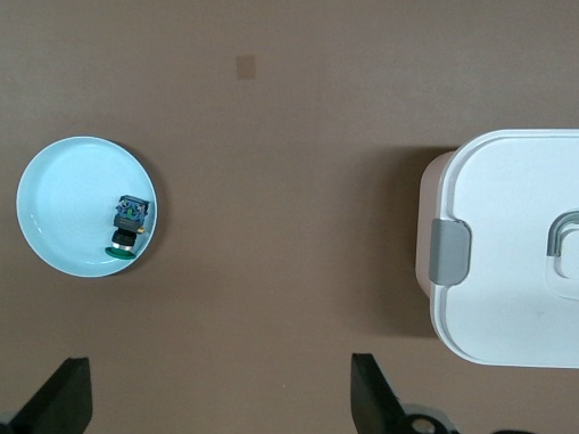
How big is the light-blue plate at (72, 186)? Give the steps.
Actual size ~ 18.4 cm
Edge pixels: (16, 206), (156, 206)
Size in pixels = 156 - 16 = 140 px
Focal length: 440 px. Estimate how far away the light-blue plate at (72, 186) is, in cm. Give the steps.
Depth = focal length * actual size / size in pixels = 440 * 18.4 / 140 = 57.8 cm
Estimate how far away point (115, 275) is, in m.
0.601
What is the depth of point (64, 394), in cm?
12.9
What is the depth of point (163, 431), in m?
0.626
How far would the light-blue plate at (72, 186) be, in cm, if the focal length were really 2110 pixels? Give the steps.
Depth = focal length * actual size / size in pixels = 2110 * 18.4 / 140 = 277.3 cm
